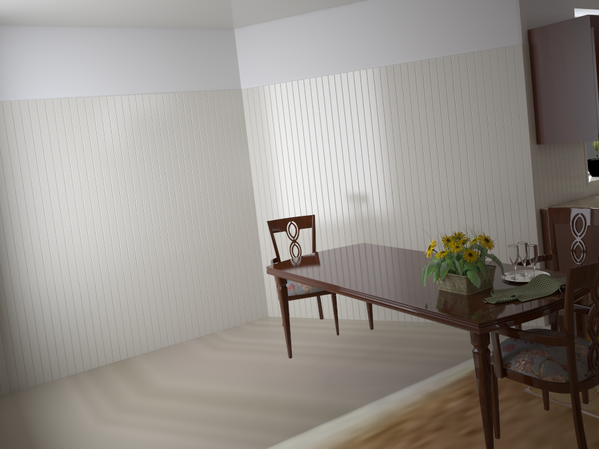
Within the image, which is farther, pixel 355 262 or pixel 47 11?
pixel 47 11

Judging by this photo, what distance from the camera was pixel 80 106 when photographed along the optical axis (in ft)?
13.2

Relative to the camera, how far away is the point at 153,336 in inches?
175

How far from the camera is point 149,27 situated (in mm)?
4257

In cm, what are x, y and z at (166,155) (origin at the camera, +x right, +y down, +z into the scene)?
(-103, -54, 439)

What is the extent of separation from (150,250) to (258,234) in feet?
3.05

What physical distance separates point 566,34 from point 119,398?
143 inches

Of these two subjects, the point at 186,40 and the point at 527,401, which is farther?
the point at 186,40

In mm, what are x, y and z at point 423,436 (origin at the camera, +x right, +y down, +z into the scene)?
(596, 1011, 2788)

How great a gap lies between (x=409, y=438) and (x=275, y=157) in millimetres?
2550

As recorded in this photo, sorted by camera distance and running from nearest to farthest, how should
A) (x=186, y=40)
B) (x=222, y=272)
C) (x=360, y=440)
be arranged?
1. (x=360, y=440)
2. (x=186, y=40)
3. (x=222, y=272)

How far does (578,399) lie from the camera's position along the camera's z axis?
79.9 inches

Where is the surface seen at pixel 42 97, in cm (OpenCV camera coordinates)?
(-178, -88, 391)

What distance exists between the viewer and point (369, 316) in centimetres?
370

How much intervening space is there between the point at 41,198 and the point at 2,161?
0.34 meters

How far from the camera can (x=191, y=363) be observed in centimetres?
408

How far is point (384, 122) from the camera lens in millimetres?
4211

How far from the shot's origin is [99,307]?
4212 millimetres

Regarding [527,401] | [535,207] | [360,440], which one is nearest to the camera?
[360,440]

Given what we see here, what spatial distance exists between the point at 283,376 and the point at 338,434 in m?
0.83

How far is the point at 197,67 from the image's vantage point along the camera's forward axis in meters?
4.48

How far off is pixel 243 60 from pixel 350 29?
96 cm

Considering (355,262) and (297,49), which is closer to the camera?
(355,262)
